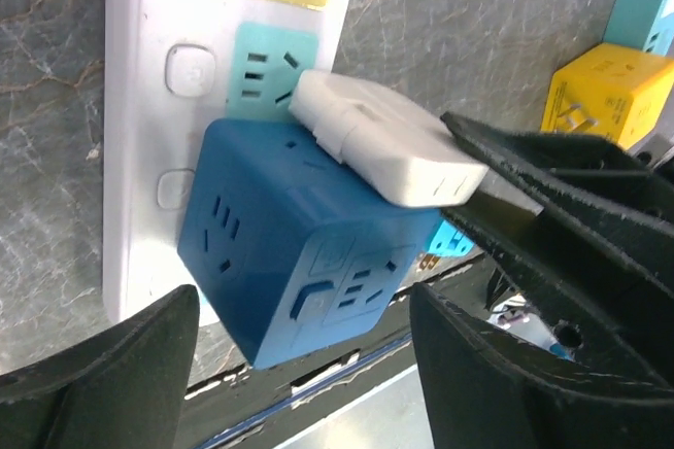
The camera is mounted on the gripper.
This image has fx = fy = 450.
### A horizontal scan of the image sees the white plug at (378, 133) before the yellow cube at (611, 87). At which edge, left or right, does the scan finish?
right

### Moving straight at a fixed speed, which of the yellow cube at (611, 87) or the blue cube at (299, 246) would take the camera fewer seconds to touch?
the blue cube

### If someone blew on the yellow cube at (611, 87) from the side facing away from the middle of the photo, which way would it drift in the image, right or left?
left

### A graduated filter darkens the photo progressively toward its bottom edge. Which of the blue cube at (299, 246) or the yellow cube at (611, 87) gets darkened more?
the blue cube

